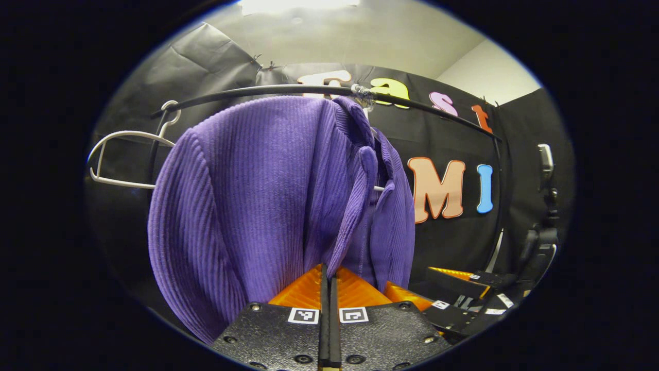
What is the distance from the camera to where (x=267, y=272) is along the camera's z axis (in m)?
0.099

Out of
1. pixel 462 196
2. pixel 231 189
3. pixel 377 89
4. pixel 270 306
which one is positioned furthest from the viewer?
pixel 377 89

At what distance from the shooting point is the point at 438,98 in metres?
0.584

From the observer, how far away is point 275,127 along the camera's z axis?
4.19 inches

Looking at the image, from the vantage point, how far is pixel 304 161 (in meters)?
0.116

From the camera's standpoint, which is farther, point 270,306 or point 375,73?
point 375,73

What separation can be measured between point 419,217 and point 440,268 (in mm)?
320

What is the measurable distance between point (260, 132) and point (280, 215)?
6.7 cm

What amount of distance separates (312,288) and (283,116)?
5.65 inches

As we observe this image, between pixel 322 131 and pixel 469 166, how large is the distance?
77.2 centimetres

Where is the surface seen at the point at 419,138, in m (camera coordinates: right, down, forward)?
(0.369, -0.232, 0.573)

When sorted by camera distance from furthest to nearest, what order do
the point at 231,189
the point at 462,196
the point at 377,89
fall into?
the point at 377,89 → the point at 462,196 → the point at 231,189

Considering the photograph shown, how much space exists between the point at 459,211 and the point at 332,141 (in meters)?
0.703

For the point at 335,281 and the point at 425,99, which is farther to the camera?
the point at 425,99

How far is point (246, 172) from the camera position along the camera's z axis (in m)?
0.099

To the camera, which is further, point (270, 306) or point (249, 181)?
point (249, 181)

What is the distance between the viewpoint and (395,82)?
1.986ft

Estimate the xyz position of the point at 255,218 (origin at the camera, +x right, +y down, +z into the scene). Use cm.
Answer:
(-5.0, 2.3, 10.1)

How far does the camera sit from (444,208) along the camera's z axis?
1.770 feet

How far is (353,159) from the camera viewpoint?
132 mm

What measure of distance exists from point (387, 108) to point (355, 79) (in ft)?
0.814

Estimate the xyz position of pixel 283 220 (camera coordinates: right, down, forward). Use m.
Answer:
(-0.031, 0.025, 0.109)

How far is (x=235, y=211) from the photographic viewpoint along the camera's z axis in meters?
0.097
